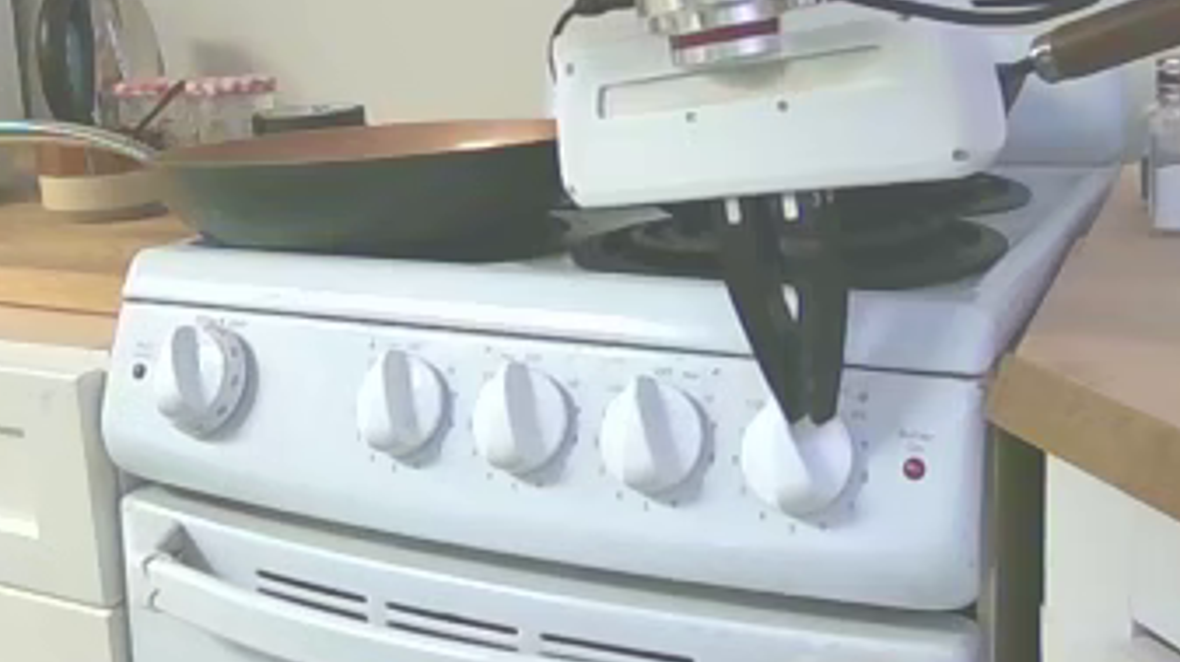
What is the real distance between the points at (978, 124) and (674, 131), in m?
0.133
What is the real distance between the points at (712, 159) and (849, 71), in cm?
7.3
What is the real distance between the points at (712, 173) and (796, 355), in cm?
8.3
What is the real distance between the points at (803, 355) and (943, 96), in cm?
13.0
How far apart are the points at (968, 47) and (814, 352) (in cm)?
14.2
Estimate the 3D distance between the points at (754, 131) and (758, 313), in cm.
7.9
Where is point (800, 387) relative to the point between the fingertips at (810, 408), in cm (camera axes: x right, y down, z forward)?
-0.6, -1.1, -1.1
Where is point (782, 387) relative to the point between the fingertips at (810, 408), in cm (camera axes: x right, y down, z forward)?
-1.3, -1.0, -0.6
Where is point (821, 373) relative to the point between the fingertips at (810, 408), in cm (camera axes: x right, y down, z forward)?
0.2, -1.7, -1.4
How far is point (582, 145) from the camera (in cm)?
62.0
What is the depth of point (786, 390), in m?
0.580
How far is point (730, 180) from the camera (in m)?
0.574
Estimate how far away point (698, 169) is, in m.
0.582
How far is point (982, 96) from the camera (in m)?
0.511
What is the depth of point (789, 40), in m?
0.544
